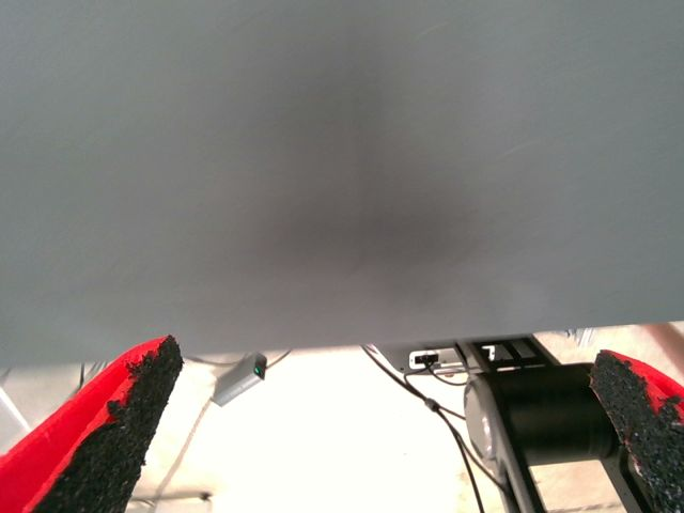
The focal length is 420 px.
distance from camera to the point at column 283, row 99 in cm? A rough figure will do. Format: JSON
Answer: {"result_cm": 17}
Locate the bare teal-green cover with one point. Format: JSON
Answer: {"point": null}
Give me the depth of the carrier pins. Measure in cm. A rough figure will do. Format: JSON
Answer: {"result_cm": null}
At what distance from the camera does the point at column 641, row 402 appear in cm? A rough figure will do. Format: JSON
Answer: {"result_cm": 8}
